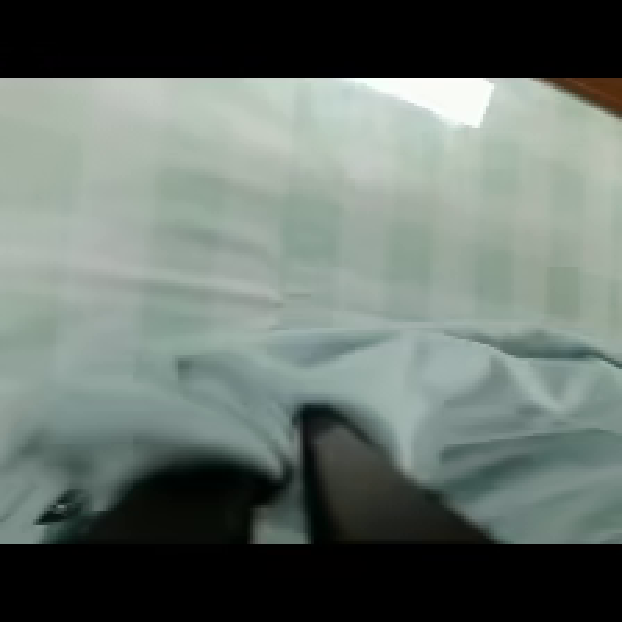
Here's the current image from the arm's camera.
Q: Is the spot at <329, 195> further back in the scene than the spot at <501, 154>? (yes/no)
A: no
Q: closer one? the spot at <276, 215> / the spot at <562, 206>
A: the spot at <276, 215>
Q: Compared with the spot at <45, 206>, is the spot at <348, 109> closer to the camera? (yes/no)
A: no
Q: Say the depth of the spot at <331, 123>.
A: 39.7 centimetres
